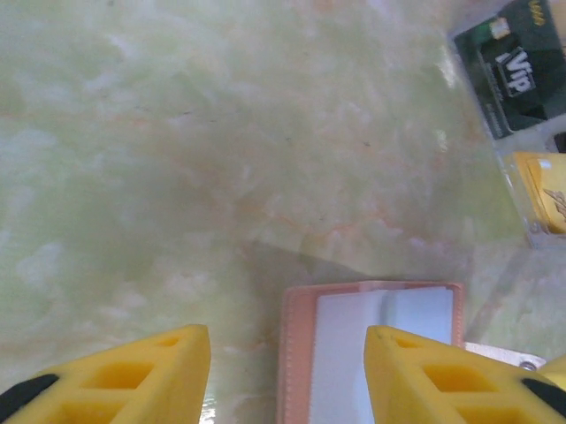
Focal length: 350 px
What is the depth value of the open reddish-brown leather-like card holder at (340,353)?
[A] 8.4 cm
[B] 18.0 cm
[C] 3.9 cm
[B] 18.0 cm
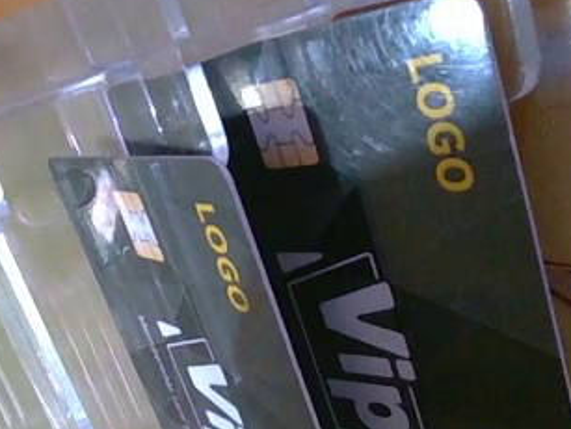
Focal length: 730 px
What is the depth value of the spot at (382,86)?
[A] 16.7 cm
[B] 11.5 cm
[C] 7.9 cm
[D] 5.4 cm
[C] 7.9 cm
